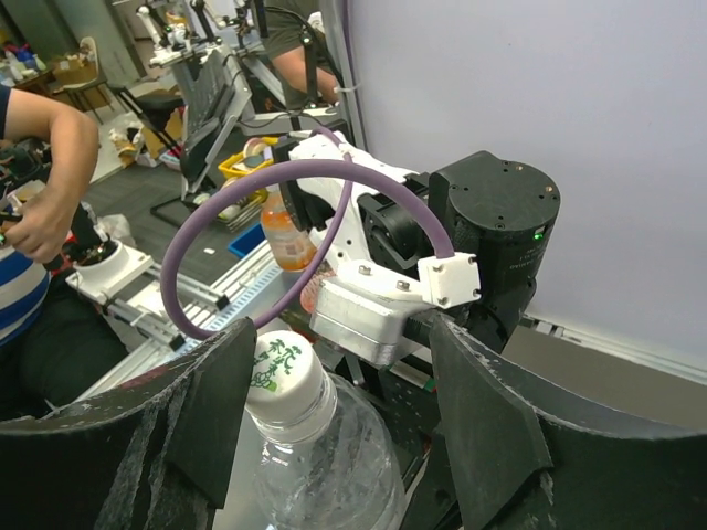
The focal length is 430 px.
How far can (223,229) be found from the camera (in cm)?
265.9

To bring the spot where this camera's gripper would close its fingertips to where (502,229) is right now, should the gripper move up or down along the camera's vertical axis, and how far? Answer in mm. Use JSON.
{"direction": "up", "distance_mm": 39}

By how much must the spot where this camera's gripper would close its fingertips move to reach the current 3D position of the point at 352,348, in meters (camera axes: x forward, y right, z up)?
(0.024, 0.004, -0.012)

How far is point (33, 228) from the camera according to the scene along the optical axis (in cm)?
79.5

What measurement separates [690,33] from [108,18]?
5.39m

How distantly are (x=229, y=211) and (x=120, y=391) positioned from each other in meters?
2.61

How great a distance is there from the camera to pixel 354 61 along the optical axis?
27.06 inches

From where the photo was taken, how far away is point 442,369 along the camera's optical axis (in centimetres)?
13.5

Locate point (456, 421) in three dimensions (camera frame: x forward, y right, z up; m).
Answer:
(0.116, 0.028, -0.041)

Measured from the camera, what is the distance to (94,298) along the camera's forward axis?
0.95 meters

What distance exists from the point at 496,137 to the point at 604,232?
0.21 m

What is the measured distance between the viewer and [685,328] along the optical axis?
634mm

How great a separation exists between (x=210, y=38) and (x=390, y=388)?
2.96m

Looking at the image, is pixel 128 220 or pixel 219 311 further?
pixel 128 220

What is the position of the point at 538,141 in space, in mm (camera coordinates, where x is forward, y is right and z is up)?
(595, 256, 175)

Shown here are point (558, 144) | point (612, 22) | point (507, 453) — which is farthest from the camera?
point (558, 144)

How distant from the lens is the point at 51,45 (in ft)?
13.15

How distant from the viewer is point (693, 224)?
0.54m

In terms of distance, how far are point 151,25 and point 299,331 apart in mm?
3040

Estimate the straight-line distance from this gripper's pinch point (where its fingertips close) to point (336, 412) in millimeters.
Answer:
34

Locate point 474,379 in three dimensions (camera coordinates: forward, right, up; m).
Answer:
(0.101, 0.028, -0.026)

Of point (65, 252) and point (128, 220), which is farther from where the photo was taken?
point (128, 220)

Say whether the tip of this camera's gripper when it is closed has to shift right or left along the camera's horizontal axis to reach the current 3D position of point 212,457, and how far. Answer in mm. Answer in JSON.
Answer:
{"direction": "left", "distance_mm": 31}

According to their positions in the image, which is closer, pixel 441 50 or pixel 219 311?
pixel 441 50

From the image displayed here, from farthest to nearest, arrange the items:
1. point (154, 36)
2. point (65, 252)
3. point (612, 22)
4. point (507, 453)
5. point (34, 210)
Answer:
point (154, 36)
point (65, 252)
point (34, 210)
point (612, 22)
point (507, 453)

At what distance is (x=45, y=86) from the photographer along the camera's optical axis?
12.922 ft

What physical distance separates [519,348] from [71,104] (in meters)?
4.80
